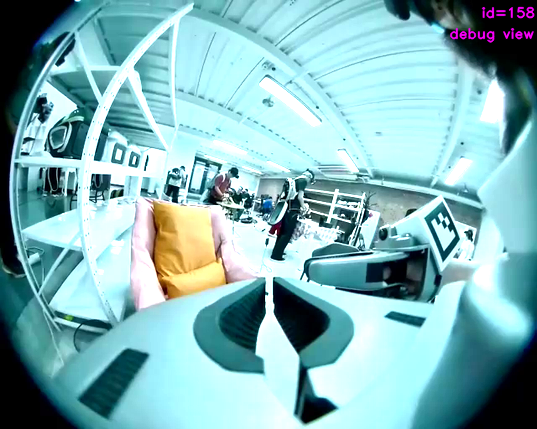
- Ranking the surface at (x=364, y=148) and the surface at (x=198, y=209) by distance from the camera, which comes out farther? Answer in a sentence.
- The more distant is the surface at (x=364, y=148).
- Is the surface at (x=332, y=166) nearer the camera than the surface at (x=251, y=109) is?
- No.
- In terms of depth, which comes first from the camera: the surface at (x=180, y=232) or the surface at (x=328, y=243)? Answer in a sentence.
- The surface at (x=180, y=232) is closer to the camera.
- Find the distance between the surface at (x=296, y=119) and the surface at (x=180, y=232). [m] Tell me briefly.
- Best guess: 3.04 metres.
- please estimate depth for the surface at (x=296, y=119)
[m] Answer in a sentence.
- I'd estimate 2.37 metres.
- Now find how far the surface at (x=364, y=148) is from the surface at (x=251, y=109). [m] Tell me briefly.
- Around 2.86 metres.
